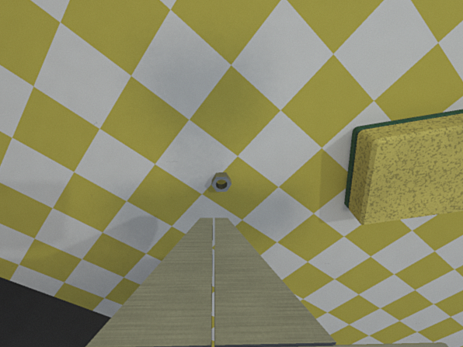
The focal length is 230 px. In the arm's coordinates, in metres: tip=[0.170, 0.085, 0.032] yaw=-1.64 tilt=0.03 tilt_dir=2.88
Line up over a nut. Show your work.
Nut: pixel (221, 186)
Where the gripper would land: (214, 168)
Gap right in the picture ≈ 0.006 m
Gap up in the picture ≈ -0.013 m
Picture right, in the arm's axes = (cos(yaw), sin(yaw)) = (cos(-1.64), sin(-1.64)) = (-0.069, -0.998)
Picture up, in the arm's axes = (-sin(yaw), cos(yaw)) = (0.998, -0.069)
Move = gap right · picture right + gap up · picture up = 0.006 · (-0.069, -0.998) + (-0.013) · (0.998, -0.069) = (-0.013, -0.005) m
Target = tip + move = (0.170, 0.085) + (-0.013, -0.005) = (0.157, 0.080) m
Distance to move = √((-0.013)² + (-0.005)²) = 0.014 m
Lined up before the move (within 0.02 m)? 0.014 < 0.02, so yes
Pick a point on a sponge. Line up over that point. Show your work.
Sponge: pixel (410, 168)
Where the gripper would land: (214, 168)
Gap right in the picture ≈ 0.122 m
Gap up in the picture ≈ 0.016 m
Picture right, in the arm's axes = (cos(yaw), sin(yaw)) = (cos(-1.64), sin(-1.64)) = (-0.069, -0.998)
Picture up, in the arm's axes = (-sin(yaw), cos(yaw)) = (0.998, -0.069)
Move = gap right · picture right + gap up · picture up = 0.122 · (-0.069, -0.998) + 0.016 · (0.998, -0.069) = (0.008, -0.123) m
Target = tip + move = (0.170, 0.085) + (0.008, -0.123) = (0.178, -0.038) m
Distance to move = √(0.008² + (-0.123)²) = 0.123 m
Lined up before the move (within 0.02 m)? 0.123 ≥ 0.02, so no
